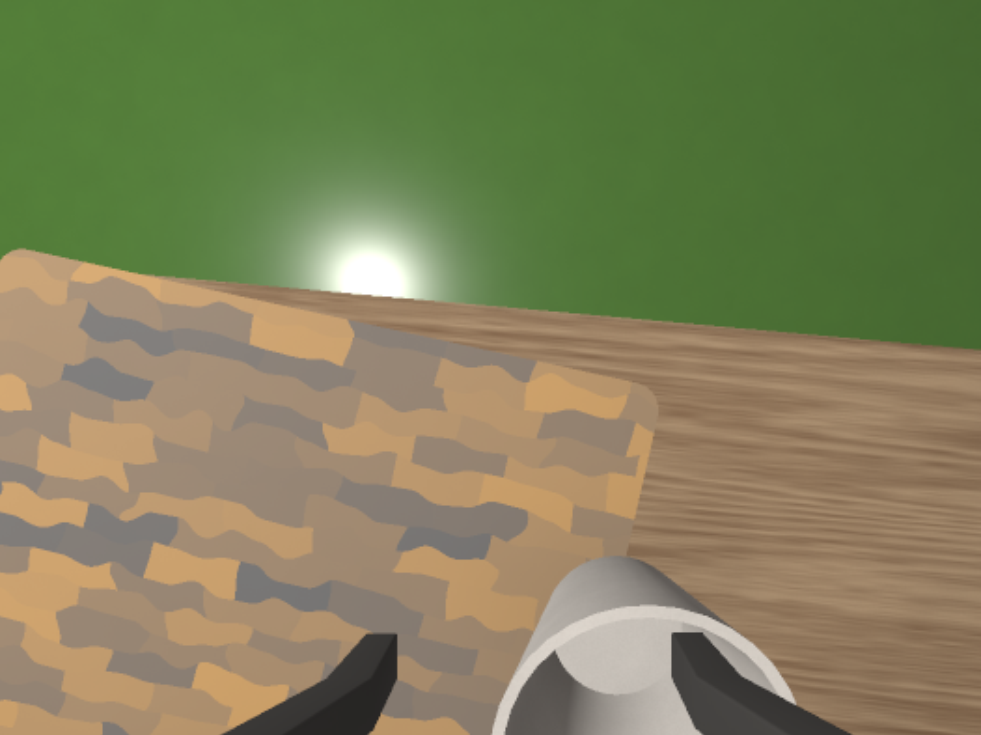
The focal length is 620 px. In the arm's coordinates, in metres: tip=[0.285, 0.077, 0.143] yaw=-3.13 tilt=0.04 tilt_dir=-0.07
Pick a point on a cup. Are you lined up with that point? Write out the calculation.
Cup: pixel (623, 728)
Where the gripper would land: (543, 544)
Offset right in the image ≈ 0.027 m
Offset up in the image ≈ -0.057 m
Image right, in the arm's axes = (cos(yaw), sin(yaw)) = (cos(-3.13), sin(-3.13)) = (-1.000, -0.012)
Image up, in the arm's axes = (-sin(yaw), cos(yaw)) = (0.012, -1.000)
Move = offset right × image right + offset up × image up = 0.027 × (-1.000, -0.012) + (-0.057) × (0.012, -1.000) = (-0.028, 0.057) m
Target = tip + move = (0.285, 0.077) + (-0.028, 0.057) = (0.257, 0.134) m
Length of the move = √((-0.028)² + 0.057²) = 0.064 m
Lined up (within 0.02 m)? 0.064 ≥ 0.02, so no
